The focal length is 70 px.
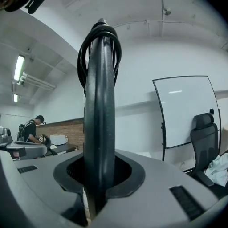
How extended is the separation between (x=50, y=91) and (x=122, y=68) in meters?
2.971

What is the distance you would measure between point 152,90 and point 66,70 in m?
2.519

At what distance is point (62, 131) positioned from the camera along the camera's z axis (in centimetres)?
172.3

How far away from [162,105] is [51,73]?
3131 millimetres

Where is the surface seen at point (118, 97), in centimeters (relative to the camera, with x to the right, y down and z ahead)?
(8.1, -27.8, 111.2)

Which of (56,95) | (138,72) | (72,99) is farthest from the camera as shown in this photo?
(56,95)

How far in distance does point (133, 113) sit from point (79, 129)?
50.45 inches

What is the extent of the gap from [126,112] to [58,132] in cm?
229.2

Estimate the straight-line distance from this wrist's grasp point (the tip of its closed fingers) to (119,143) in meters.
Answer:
1.196

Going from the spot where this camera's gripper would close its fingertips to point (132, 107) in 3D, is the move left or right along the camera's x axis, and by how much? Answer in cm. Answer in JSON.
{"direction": "right", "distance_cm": 35.7}

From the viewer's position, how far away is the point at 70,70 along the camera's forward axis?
1.728m

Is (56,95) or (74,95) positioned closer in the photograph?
(74,95)

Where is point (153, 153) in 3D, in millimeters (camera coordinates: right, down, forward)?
(695, 659, 993)

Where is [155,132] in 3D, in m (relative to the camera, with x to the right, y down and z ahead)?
(0.699, 0.299, 1.028)

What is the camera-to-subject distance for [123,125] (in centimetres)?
120.1

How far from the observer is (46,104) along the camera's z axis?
205.5 centimetres

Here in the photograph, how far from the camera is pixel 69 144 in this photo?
146.6 centimetres

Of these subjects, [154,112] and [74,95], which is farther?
[74,95]

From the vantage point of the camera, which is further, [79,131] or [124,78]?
[79,131]

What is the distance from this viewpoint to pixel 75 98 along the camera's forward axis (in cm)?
147.9

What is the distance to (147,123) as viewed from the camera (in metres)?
1.085

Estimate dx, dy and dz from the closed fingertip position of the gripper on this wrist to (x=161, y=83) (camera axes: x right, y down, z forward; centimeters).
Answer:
(67.4, -45.8, 69.0)

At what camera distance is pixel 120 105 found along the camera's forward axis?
3.576ft

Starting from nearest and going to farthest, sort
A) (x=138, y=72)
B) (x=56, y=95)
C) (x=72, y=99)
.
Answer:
1. (x=138, y=72)
2. (x=72, y=99)
3. (x=56, y=95)

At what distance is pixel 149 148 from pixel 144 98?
2.734ft

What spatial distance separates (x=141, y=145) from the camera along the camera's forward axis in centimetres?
107.6

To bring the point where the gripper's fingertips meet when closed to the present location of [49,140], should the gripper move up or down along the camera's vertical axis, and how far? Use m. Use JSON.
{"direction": "down", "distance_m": 0.300}
